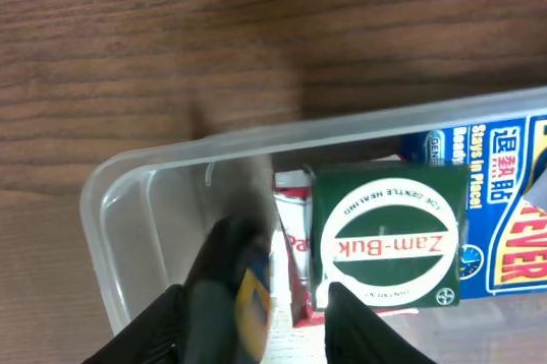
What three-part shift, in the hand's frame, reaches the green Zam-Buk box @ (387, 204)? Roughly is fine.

Go 55 millimetres to the right, 8 millimetres up and 42 millimetres forward.

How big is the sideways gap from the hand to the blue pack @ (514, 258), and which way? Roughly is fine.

Best guess: 140 millimetres to the right.

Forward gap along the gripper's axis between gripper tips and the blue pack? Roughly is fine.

Approximately 66 millimetres.

